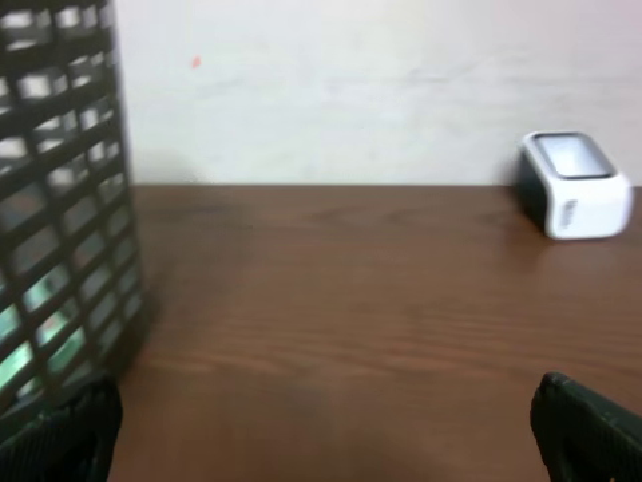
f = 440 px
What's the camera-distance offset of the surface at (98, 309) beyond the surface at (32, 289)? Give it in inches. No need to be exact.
2 in

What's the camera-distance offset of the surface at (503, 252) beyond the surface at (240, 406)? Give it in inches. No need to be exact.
6 in

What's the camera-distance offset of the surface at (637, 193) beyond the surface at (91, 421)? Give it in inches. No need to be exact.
19 in

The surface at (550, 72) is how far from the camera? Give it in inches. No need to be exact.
21 in

